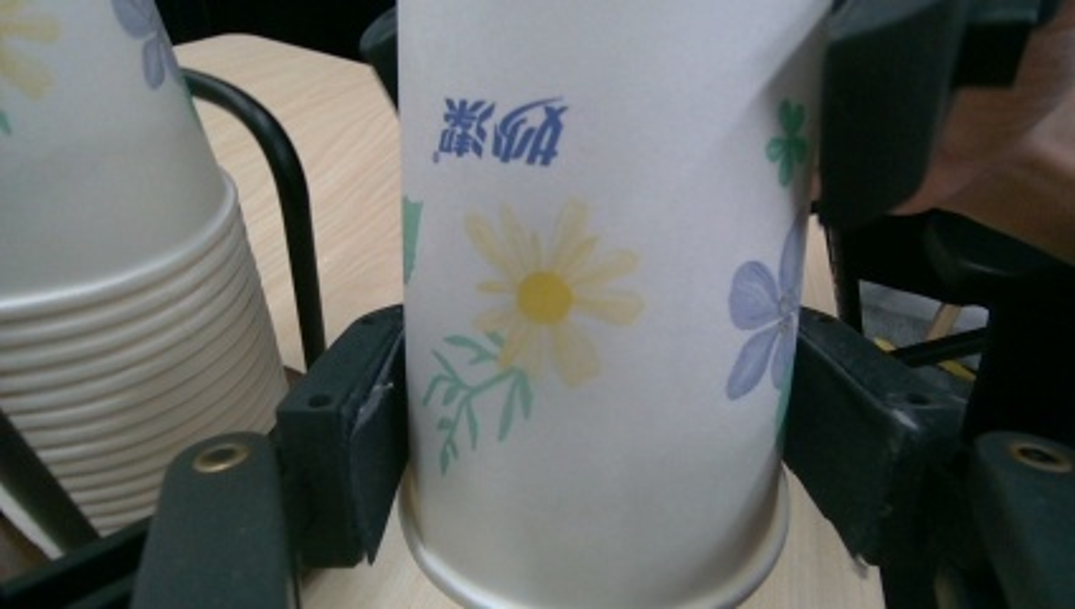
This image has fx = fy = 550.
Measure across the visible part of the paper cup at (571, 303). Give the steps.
Actual size: about 4.6 cm
Edges: (406, 303), (797, 303)
Size in the image = 797 - 406 = 391 px
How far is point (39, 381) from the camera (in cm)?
10.3
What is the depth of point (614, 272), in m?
0.054
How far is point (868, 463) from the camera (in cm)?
6.2
